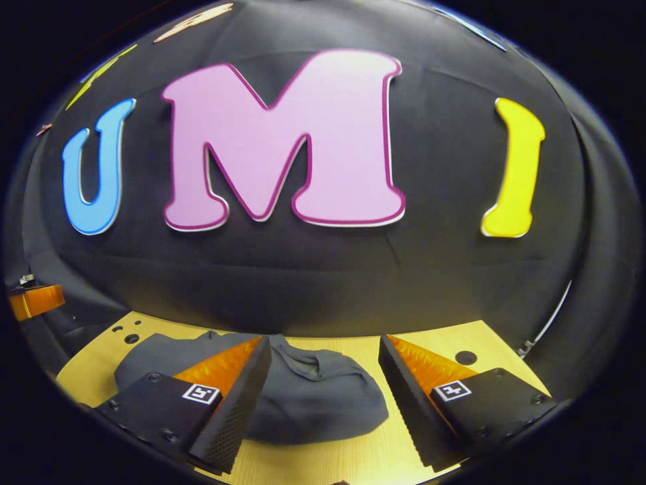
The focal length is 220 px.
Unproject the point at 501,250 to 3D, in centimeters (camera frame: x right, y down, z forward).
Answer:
(38.0, 1.7, 34.4)

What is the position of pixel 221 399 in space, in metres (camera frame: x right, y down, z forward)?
(-0.043, 0.076, 0.061)

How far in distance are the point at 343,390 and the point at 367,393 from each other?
0.145ft

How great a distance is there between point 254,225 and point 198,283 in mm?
193

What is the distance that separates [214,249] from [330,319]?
10.85 inches

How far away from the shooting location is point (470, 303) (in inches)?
16.61

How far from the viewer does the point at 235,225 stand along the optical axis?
0.990ft

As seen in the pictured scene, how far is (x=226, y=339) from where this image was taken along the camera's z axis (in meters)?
0.433

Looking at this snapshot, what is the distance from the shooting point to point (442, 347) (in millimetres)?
397

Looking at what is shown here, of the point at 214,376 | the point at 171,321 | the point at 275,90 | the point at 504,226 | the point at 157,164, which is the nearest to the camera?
the point at 214,376

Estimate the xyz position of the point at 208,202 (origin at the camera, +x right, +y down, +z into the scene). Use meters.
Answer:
(-0.166, -0.067, 0.280)

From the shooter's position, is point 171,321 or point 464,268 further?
point 171,321

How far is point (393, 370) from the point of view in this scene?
9.8 cm

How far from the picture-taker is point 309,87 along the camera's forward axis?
215 millimetres

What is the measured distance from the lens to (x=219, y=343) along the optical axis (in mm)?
411

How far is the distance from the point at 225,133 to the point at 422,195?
29.9 centimetres

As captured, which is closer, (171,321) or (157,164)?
(157,164)

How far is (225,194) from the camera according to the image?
0.913ft

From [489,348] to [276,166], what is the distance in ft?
2.048

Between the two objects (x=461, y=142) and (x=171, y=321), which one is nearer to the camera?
(x=461, y=142)

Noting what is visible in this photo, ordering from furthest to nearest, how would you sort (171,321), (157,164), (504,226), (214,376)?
1. (171,321)
2. (504,226)
3. (157,164)
4. (214,376)

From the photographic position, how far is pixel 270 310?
1.329 feet

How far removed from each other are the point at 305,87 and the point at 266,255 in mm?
288
